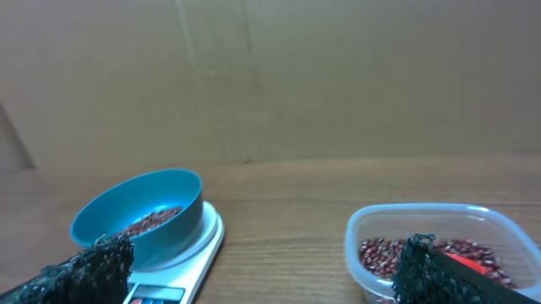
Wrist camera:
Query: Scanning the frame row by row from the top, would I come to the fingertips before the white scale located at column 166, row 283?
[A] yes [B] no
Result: A
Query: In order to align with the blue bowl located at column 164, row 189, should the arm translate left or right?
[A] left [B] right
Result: A
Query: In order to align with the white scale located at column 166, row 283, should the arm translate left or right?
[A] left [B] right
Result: A
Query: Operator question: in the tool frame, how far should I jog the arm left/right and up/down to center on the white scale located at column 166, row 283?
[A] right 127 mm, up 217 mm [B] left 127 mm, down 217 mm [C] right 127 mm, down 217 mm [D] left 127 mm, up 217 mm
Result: B
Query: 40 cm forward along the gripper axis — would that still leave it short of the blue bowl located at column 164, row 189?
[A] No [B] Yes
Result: A
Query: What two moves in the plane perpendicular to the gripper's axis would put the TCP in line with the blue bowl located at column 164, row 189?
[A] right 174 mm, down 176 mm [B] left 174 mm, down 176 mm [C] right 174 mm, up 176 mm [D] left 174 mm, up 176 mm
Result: B
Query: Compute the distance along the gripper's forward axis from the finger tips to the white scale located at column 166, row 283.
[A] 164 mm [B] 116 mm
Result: A
